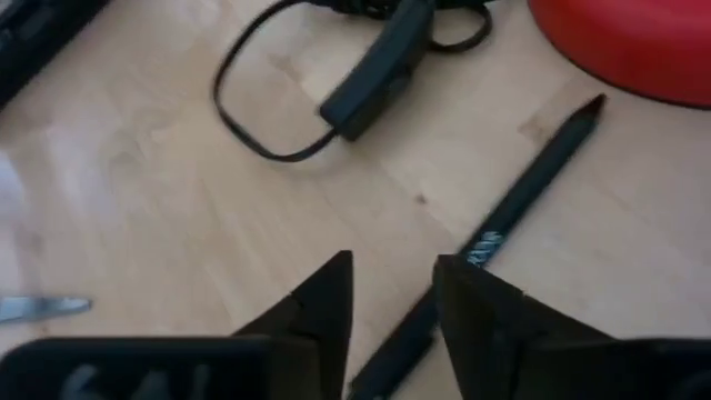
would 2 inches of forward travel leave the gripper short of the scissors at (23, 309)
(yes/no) Yes
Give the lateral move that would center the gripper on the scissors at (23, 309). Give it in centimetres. Left by 20.3 centimetres
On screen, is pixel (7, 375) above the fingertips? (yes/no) No
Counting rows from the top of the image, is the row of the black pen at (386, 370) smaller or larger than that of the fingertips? Larger
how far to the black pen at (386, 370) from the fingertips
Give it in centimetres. 4.5 centimetres
